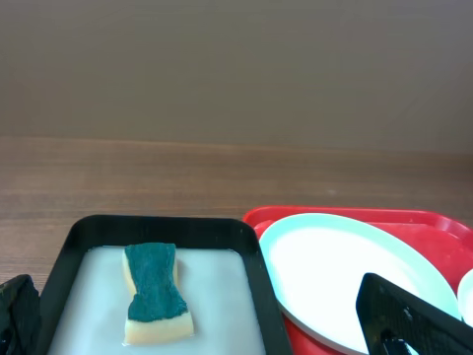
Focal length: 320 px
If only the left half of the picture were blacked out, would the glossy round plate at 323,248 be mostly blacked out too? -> No
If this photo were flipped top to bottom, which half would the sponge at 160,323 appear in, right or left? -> Left
